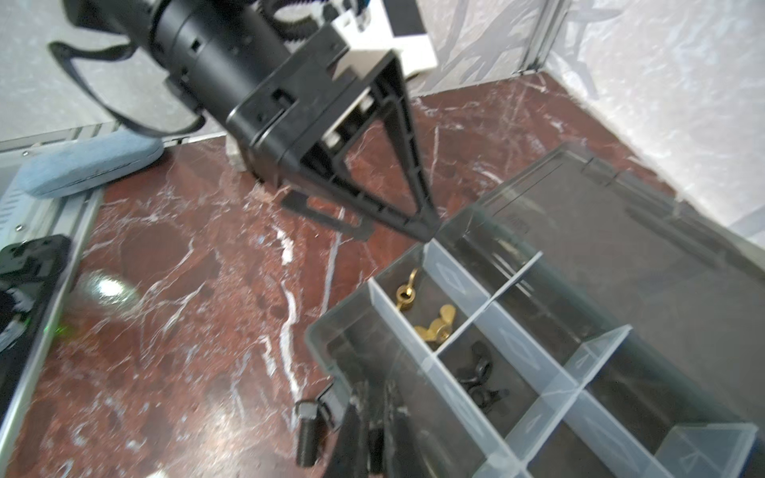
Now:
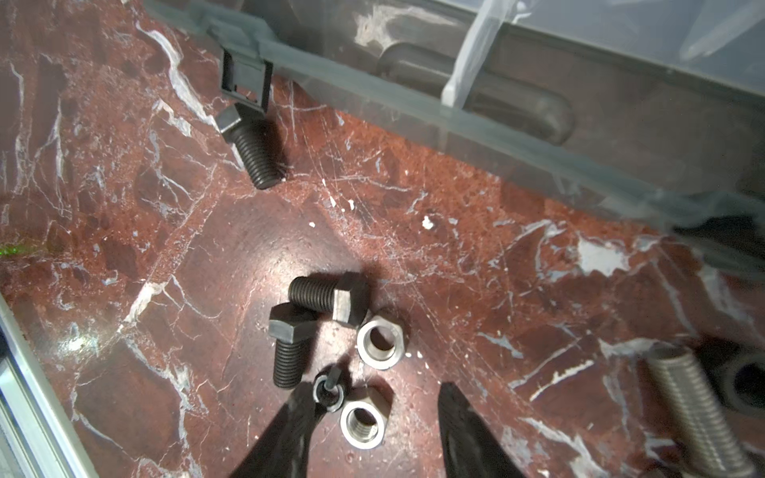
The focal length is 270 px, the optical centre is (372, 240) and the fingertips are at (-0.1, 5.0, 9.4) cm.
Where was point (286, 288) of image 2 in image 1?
out of view
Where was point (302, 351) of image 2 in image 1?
out of view
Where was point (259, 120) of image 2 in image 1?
[322, 421]
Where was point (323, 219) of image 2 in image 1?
out of view
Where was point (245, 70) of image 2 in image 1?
[335, 401]
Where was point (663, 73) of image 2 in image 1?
out of view
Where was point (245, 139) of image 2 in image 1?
[308, 427]
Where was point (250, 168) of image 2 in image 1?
[300, 449]
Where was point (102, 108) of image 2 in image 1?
[225, 311]
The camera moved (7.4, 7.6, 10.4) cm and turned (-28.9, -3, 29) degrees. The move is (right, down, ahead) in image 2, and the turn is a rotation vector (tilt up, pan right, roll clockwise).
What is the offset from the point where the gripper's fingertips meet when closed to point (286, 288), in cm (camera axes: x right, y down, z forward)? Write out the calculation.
Match in image 1: out of view, so can't triangulate
Estimated depth ≈ 15.9 cm
Right of the camera ≈ -5.1 cm
Down from the camera ≈ 2.6 cm
From the fingertips = (right, down, depth) − fingertips = (-5.1, 2.6, 15.9) − (-0.1, 5.0, 9.4) = (-5.0, -2.4, 6.5) cm
Would the fingertips close on that exact spot? no
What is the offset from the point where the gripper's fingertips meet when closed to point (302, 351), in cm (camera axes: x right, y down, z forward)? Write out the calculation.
Match in image 1: out of view, so can't triangulate
Estimated depth ≈ 14.5 cm
Right of the camera ≈ -3.8 cm
Down from the camera ≈ 5.6 cm
From the fingertips = (right, down, depth) − fingertips = (-3.8, 5.6, 14.5) − (-0.1, 5.0, 9.4) = (-3.7, 0.6, 5.1) cm
Would the fingertips close on that exact spot? no
